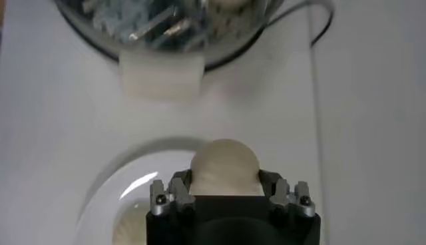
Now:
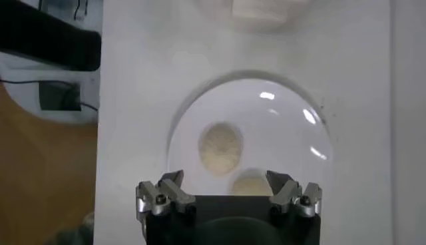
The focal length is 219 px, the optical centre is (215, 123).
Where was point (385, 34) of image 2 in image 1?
[295, 112]
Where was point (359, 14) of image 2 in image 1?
[271, 94]
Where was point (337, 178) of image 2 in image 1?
out of view
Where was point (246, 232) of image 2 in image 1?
on the gripper
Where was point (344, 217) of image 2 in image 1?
out of view
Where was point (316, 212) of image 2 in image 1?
on the gripper
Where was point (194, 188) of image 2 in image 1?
out of view
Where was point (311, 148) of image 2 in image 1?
hidden
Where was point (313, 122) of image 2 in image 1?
hidden
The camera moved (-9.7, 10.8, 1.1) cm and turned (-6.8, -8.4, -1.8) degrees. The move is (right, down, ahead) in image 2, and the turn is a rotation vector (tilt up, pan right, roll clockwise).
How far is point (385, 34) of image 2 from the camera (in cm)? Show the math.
Match in image 1: (295, 112)
Lens distortion: small
Without the rotation = (295, 112) rotated by (6.8, 8.4, 1.8) degrees = (336, 87)
Parallax in y = 87 - 34 = 53 px
Pixels from centre = 87 - 123 = -36 px
Depth = (focal length * move down - pixels from centre * move ahead) / parallax = (219 * 10.8 - (-36) * 1.1) / 53 = (2365.2 - (-39.6)) / 53 = 2404.8 / 53 = 45.4 cm
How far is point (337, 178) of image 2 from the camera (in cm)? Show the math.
Match in image 1: out of view, so can't triangulate
Depth by eye: about 43.6 cm
